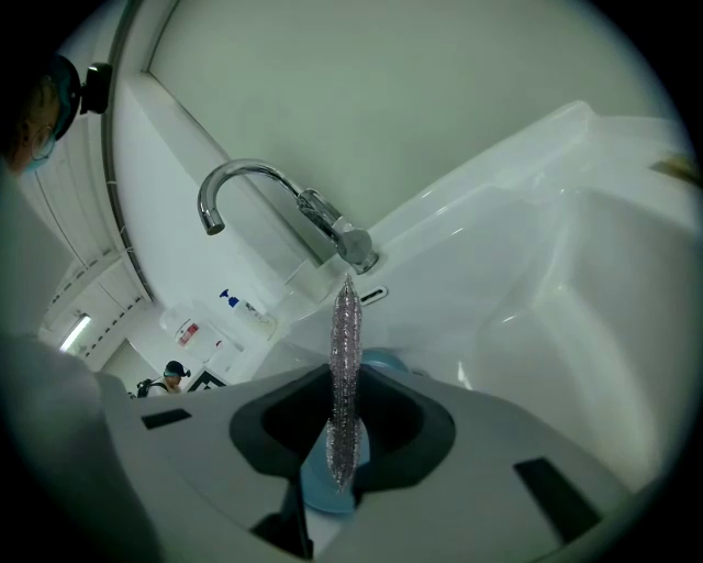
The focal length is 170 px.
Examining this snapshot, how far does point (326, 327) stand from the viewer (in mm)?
311

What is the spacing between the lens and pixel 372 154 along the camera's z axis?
328 millimetres

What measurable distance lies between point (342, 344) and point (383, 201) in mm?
381

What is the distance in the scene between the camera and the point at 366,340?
280mm

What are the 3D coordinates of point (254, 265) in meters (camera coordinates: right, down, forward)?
(-0.278, -0.046, 0.451)

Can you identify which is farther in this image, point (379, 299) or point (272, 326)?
point (272, 326)

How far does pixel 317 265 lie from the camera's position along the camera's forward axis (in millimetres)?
561

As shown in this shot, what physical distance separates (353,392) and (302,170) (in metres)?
0.496

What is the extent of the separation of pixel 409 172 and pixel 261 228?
43.3 centimetres

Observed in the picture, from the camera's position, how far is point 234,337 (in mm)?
1004

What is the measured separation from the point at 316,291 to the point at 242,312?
0.957 feet

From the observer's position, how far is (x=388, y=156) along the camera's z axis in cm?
32.2

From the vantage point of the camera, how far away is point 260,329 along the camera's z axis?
45.2cm

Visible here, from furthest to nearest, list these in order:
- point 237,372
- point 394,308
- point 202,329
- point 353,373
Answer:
1. point 202,329
2. point 237,372
3. point 394,308
4. point 353,373

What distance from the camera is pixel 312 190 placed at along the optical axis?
0.560ft

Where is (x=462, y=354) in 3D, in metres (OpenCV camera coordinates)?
(0.152, 0.097, 0.184)

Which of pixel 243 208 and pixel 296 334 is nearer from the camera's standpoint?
pixel 296 334

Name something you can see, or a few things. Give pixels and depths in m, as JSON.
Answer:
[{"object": "scrubber", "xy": [345, 352], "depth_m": 0.101}]
